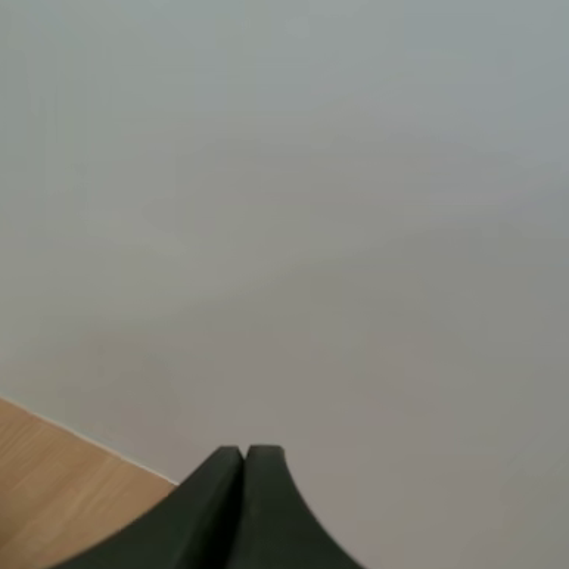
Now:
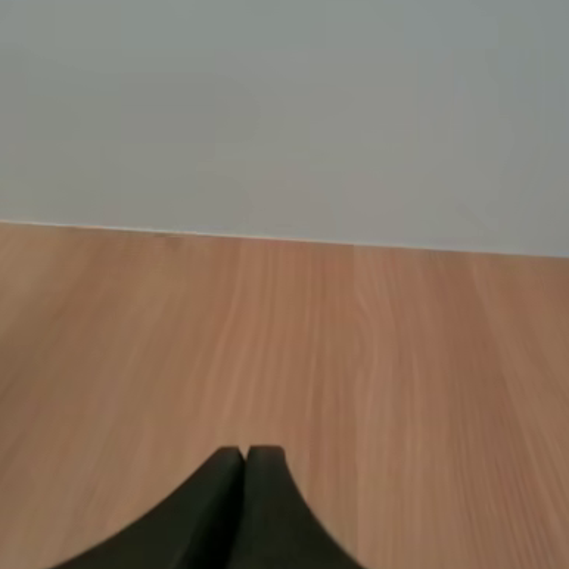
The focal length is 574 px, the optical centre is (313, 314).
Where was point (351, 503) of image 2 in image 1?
out of view
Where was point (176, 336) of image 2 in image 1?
out of view
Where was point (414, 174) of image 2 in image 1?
[478, 565]
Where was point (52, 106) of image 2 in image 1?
[191, 397]
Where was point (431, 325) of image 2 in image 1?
out of view
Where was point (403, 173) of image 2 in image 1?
[467, 559]
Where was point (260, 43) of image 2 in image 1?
[375, 422]
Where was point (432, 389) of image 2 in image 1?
out of view
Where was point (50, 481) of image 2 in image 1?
out of view
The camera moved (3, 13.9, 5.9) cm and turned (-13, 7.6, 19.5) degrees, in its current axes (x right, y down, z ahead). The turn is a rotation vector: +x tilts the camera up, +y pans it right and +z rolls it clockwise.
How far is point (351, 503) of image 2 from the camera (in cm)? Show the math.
Same point in image 1: out of view, so can't triangulate
Depth: about 24.9 cm
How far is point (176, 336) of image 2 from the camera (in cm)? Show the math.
Same point in image 1: out of view, so can't triangulate
Depth: about 33.1 cm
